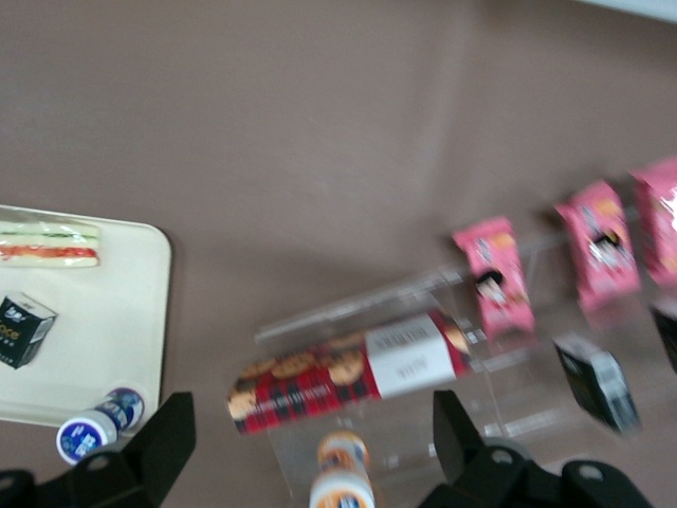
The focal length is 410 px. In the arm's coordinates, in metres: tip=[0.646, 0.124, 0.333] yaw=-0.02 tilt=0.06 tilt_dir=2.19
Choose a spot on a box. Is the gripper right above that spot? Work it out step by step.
Box: pixel (388, 360)
Where the gripper would land: (346, 275)
Gap right in the image ≈ 0.042 m
Gap up in the image ≈ -0.067 m
Image right, in the arm's axes = (cos(yaw), sin(yaw)) = (cos(-0.02), sin(-0.02)) = (1.000, -0.020)
Image up, in the arm's axes = (-sin(yaw), cos(yaw)) = (0.020, 1.000)
Move = gap right * image right + gap up * image up = 0.042 * (1.000, -0.020) + (-0.067) * (0.020, 1.000) = (0.041, -0.068) m
Goal = tip + move = (0.646, 0.124) + (0.041, -0.068) = (0.687, 0.056) m
Distance to move = sqrt(0.041^2 + (-0.068)^2) = 0.079 m
Lined up (within 0.02 m)? 0.079 >= 0.02, so no
